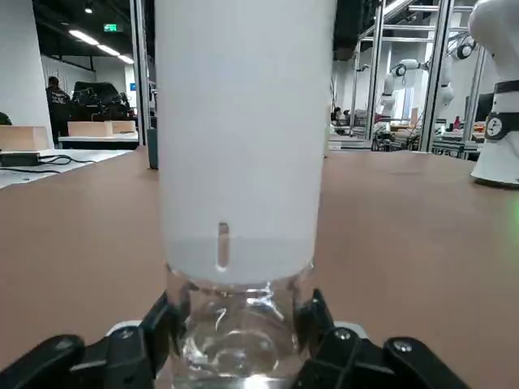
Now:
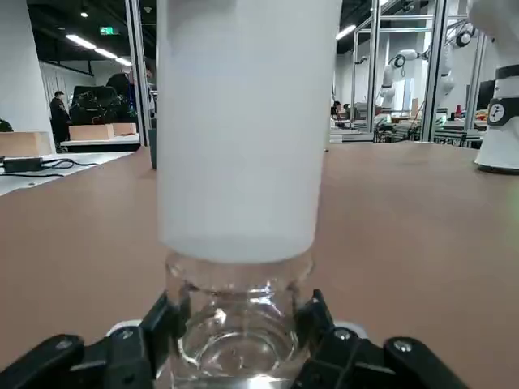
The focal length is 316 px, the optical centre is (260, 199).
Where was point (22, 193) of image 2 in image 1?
[18, 189]
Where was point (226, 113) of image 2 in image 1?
[222, 125]
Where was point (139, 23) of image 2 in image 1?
[143, 22]
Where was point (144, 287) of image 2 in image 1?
[135, 291]
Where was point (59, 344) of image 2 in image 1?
on the gripper
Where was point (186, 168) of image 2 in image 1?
[179, 179]
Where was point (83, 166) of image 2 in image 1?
[81, 163]
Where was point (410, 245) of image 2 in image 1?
[404, 257]
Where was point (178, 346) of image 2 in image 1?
moved
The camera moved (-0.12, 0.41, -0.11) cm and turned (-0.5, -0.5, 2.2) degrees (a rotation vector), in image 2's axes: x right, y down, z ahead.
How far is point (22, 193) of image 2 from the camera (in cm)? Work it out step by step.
Match in image 1: (18, 189)
Lens distortion: small
With the camera's turn undone = (18, 189) rotated by (0.5, 0.5, -2.2) degrees = (22, 196)
Shift in y = 196 − 193 = 3 px, too small to triangulate
Depth ≈ 57.8 cm
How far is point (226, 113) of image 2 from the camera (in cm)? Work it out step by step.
Match in image 1: (222, 125)
Lens distortion: small
With the camera's turn undone = (222, 125) rotated by (0.5, 0.5, -2.2) degrees = (222, 124)
Shift in y = 124 − 113 = 11 px
Pixels from centre = 124 − 199 = -75 px
Depth = (focal length × move down − pixels from centre × move ahead) ÷ shift = (316 × 0.41 − (-75) × (-0.11)) ÷ 11 = (129.56 − 8.25) ÷ 11 = 121.31 ÷ 11 = 11.0 cm
